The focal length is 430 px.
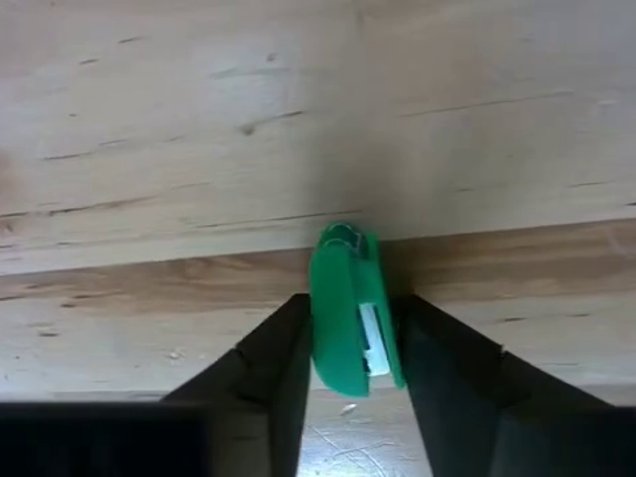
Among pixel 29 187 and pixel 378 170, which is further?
pixel 29 187

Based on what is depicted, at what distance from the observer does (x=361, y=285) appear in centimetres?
9.1

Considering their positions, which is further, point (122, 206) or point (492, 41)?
point (122, 206)

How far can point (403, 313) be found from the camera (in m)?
0.100

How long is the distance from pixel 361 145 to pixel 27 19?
82 mm

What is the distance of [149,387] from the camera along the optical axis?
0.133 meters

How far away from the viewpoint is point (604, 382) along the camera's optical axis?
0.327ft

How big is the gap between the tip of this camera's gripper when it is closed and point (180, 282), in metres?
0.050

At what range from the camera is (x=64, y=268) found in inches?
4.84

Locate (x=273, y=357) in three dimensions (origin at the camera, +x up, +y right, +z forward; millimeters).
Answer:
(-19, -7, 70)

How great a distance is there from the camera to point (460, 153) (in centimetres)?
8.9

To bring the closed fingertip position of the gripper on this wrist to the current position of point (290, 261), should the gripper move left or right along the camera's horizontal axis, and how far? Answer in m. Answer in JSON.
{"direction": "left", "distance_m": 0.019}

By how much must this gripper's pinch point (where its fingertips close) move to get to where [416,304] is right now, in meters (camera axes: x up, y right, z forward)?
(0.005, 0.010, -0.012)

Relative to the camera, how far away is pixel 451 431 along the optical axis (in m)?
0.080

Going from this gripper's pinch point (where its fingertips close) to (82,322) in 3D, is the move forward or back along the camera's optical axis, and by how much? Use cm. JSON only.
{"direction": "forward", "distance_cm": 2.0}

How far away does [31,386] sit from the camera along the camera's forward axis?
0.145 meters

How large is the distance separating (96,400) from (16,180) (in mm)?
73

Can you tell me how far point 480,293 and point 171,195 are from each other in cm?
7.8

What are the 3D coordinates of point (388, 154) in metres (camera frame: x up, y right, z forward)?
(0.018, 0.015, 0.092)

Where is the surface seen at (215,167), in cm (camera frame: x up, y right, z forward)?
(1.7, -2.4, 10.2)

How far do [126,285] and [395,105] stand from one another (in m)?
0.087

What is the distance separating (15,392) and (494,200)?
0.165 m

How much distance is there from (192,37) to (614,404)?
0.426 feet

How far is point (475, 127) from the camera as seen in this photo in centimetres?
8.7
